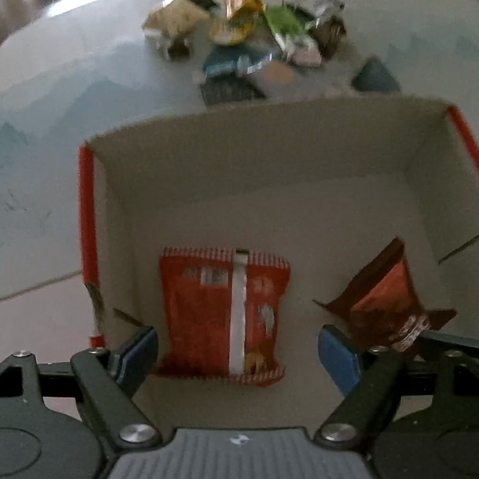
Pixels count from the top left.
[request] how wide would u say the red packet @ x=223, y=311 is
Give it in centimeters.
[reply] 8.2
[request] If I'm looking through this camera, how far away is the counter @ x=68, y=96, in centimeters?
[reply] 35.1
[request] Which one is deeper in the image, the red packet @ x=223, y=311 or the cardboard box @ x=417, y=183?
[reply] cardboard box
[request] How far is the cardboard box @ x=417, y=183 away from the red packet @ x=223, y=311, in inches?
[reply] 8.8
